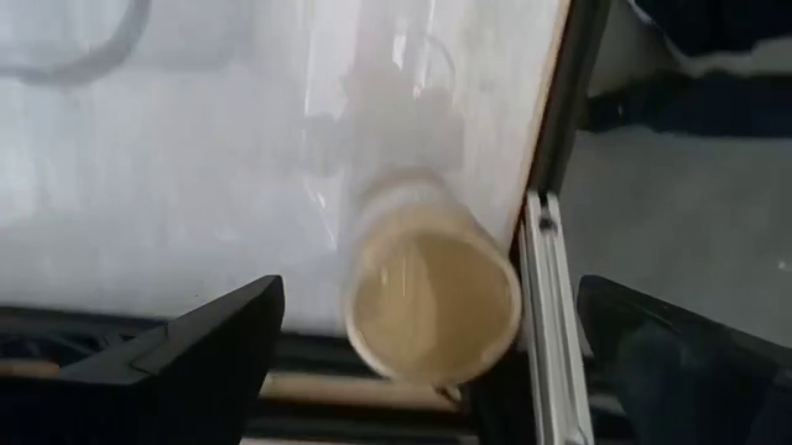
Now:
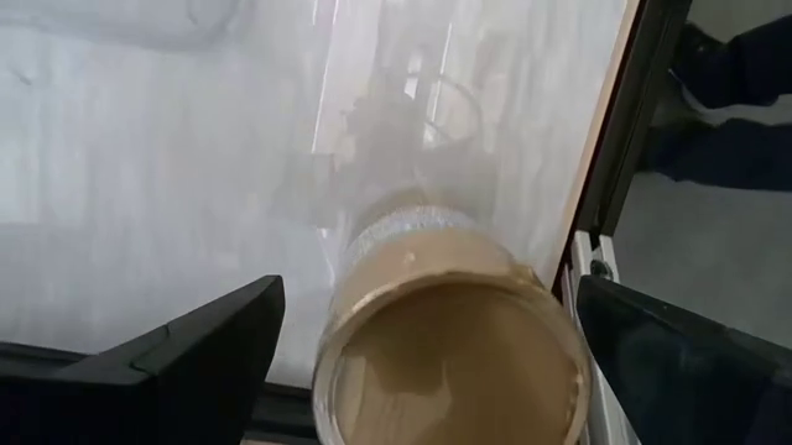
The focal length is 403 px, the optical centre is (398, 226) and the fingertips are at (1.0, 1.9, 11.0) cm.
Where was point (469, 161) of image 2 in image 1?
[443, 121]
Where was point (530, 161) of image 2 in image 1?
[493, 117]
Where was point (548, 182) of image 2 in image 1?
[508, 139]
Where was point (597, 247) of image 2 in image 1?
[545, 205]
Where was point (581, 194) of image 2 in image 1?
[534, 152]
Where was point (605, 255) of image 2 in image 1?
[552, 211]
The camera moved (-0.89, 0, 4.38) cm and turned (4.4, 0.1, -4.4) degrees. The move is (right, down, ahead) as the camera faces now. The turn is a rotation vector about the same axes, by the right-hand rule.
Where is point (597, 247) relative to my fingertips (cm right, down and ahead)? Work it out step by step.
Same point in image 1: (545, 205)
Lens distortion: small
Corrected for the turn = (545, 205) rotated by (-4.4, -0.1, 4.4) degrees = (544, 247)
Parallax in x = 544 − 597 = -53 px
Pixels from centre = 544 − 398 = 146 px
Depth = (focal length × move right − pixels from centre × move ahead) / parallax = (403 × (-0.89) − 146 × 4.38) / (-53) = (-358.67 − 639.48) / (-53) = -998.15 / (-53) = 18.8 cm
Right of the camera = (x − centre x) × depth / focal length = (597 − 398) × 18.8 / 403 = 9.3 cm
Down from the camera = (y − centre y) × depth / focal length = (247 − 226) × 18.8 / 403 = 1.0 cm
From the fingertips = (right, down, depth) − fingertips = (9.3, 1.0, 18.8) − (1.0, 1.9, 11.0) = (8.3, -0.9, 7.8) cm
Between the fingers? no
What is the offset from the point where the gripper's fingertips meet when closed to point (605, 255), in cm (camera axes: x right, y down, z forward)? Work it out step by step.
Same point in image 1: (552, 211)
Lens distortion: small
Corrected for the turn = (552, 211) rotated by (-4.4, -0.1, 4.4) degrees = (551, 254)
Parallax in x = 551 − 605 = -54 px
Pixels from centre = 551 − 398 = 153 px
Depth = (focal length × move right − pixels from centre × move ahead) / parallax = (403 × (-0.89) − 153 × 4.38) / (-54) = (-358.67 − 670.14) / (-54) = -1028.81 / (-54) = 19.1 cm
Right of the camera = (x − centre x) × depth / focal length = (605 − 398) × 19.1 / 403 = 9.8 cm
Down from the camera = (y − centre y) × depth / focal length = (255 − 226) × 19.1 / 403 = 1.4 cm
From the fingertips = (right, down, depth) − fingertips = (9.8, 1.4, 19.1) − (1.0, 1.9, 11.0) = (8.8, -0.5, 8.1) cm
Between the fingers? no
